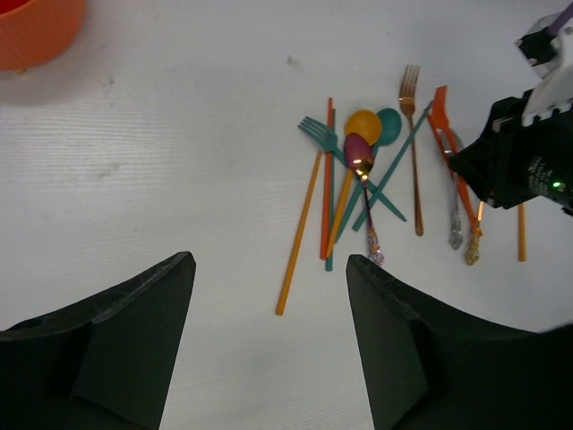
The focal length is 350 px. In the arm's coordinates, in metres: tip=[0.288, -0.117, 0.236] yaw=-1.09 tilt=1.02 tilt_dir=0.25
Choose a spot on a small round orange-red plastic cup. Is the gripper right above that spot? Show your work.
Small round orange-red plastic cup: pixel (38, 29)
Where the gripper would land: (201, 255)
Gap right in the picture ≈ -0.135 m
Gap up in the picture ≈ 0.172 m
Picture right, in the arm's axes = (cos(yaw), sin(yaw)) = (cos(-1.09), sin(-1.09)) = (0.462, -0.887)
Picture up, in the arm's axes = (-sin(yaw), cos(yaw)) = (0.887, 0.462)
Move = gap right · picture right + gap up · picture up = -0.135 · (0.462, -0.887) + 0.172 · (0.887, 0.462) = (0.090, 0.199) m
Goal = tip + move = (0.288, -0.117) + (0.090, 0.199) = (0.378, 0.082) m
Distance to move = √(0.090² + 0.199²) = 0.218 m
Lined up (within 0.02 m)? 0.218 ≥ 0.02, so no
